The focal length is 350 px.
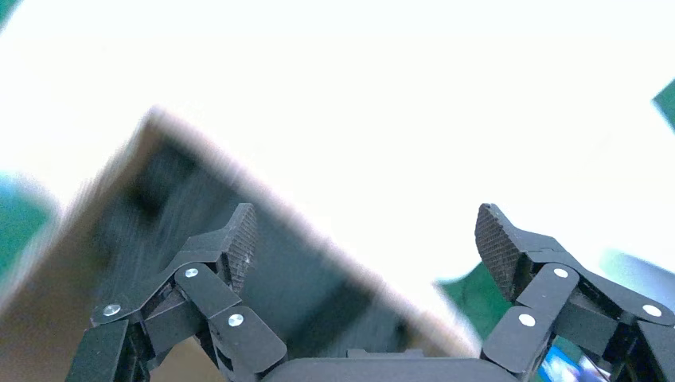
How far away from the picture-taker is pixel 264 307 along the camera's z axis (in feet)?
1.737
